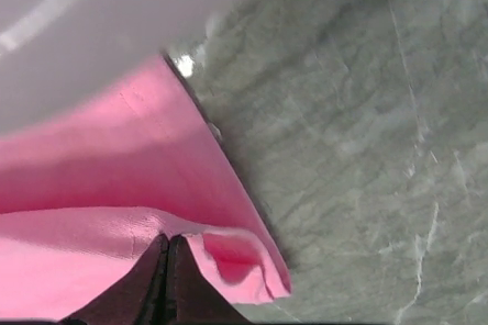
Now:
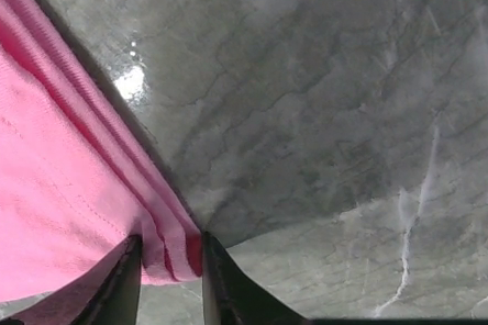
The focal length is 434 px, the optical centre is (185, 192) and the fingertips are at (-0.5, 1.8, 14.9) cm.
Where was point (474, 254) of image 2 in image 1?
[462, 272]
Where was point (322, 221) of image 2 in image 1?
[367, 254]
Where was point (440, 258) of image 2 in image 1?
[441, 275]
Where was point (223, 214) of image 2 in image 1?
[304, 251]
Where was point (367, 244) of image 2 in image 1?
[395, 267]
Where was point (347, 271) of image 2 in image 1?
[381, 285]
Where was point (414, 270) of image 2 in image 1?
[425, 283]
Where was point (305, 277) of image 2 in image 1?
[352, 289]
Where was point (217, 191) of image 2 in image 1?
[303, 238]
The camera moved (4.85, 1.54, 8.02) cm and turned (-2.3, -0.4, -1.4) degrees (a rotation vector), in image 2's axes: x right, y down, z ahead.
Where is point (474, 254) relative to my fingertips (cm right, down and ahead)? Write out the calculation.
Match in image 1: (462, 272)
Lens distortion: small, but there's too little parallax to triangulate reliably
Depth by eye ≈ 13.3 cm
Right of the camera = (x - centre x) * depth / focal length = (474 - 185) * 13.3 / 434 = 8.9 cm
Down from the camera = (y - centre y) * depth / focal length = (254 - 192) * 13.3 / 434 = 1.9 cm
Offset = (right, down, depth) - fingertips = (8.9, 1.9, 13.3) - (-0.5, 1.8, 14.9) = (9.4, 0.1, -1.6) cm
Is that point where the fingertips would close? no
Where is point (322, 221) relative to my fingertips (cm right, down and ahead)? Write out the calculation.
Match in image 1: (367, 254)
Lens distortion: small
Without the rotation = (367, 254) rotated by (2.3, 0.4, 1.4) degrees = (368, 241)
Parallax in x = 368 - 322 = 46 px
Pixels from centre = 368 - 185 = 183 px
Depth = (focal length * move right - pixels from centre * move ahead) / parallax = (434 * 4.85 - 183 * 8.02) / 46 = (2104.9 - 1467.66) / 46 = 637.24 / 46 = 13.9 cm
Right of the camera = (x - centre x) * depth / focal length = (322 - 185) * 13.9 / 434 = 4.4 cm
Down from the camera = (y - centre y) * depth / focal length = (221 - 192) * 13.9 / 434 = 0.9 cm
Offset = (right, down, depth) - fingertips = (4.4, 0.9, 13.9) - (-0.5, 1.8, 14.9) = (4.9, -0.9, -1.0) cm
Is that point where the fingertips would close? maybe
